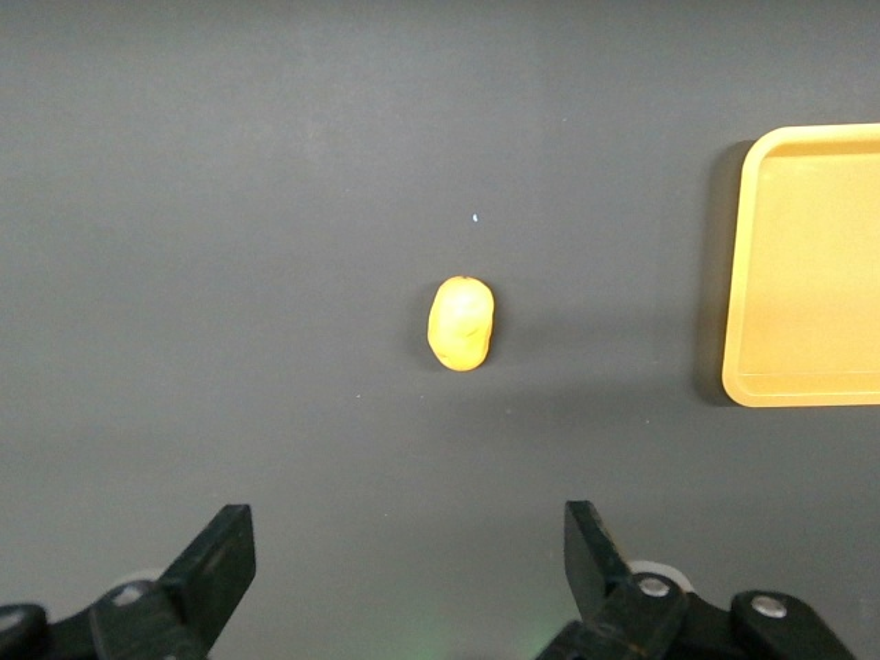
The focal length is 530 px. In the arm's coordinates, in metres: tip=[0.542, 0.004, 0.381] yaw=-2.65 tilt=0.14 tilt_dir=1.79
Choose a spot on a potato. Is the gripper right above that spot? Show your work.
Potato: at (459, 319)
Spot straight below the gripper: (446, 324)
Error right in the picture ~ 0.012 m
Error up in the picture ~ 0.005 m
Picture right, in the arm's axes = (cos(yaw), sin(yaw)) = (cos(-2.65), sin(-2.65)) = (-0.882, -0.472)
Picture up, in the arm's axes = (-sin(yaw), cos(yaw)) = (0.472, -0.882)
Move = error right * picture right + error up * picture up = 0.012 * (-0.882, -0.472) + 0.005 * (0.472, -0.882) = (-0.008, -0.010) m
New position = tip + move = (0.542, 0.004) + (-0.008, -0.010) = (0.534, -0.006) m
Distance to move = sqrt((-0.008)**2 + (-0.010)**2) = 0.013 m
Lined up (within 0.02 m)? 0.013 < 0.02, so yes
